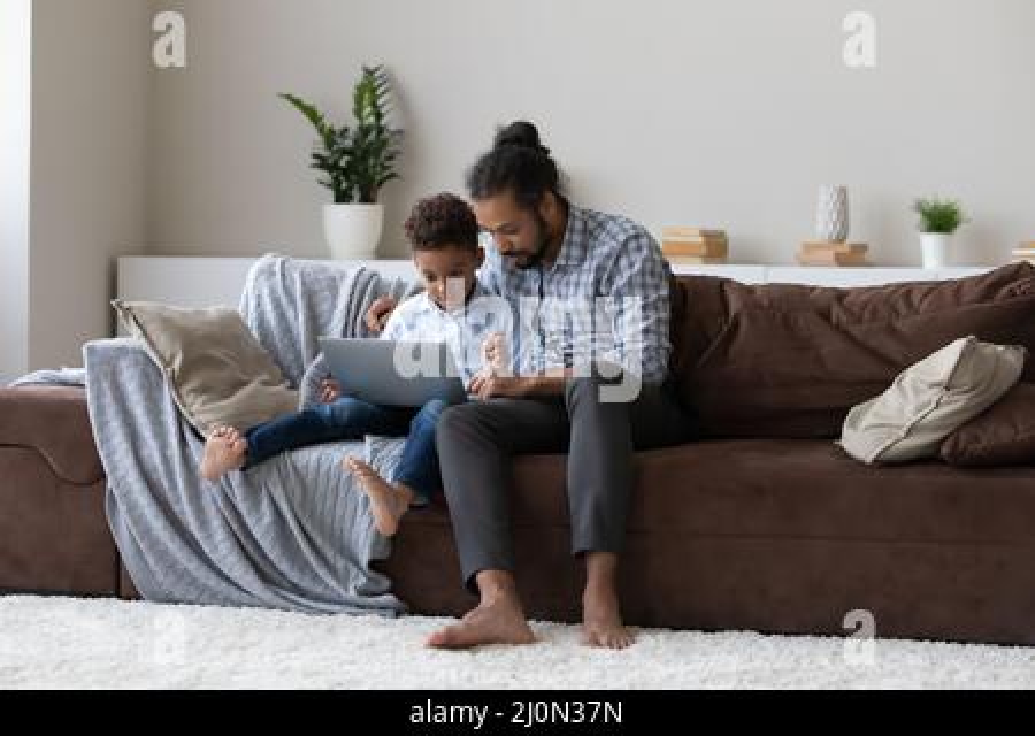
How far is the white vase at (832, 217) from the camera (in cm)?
505.5
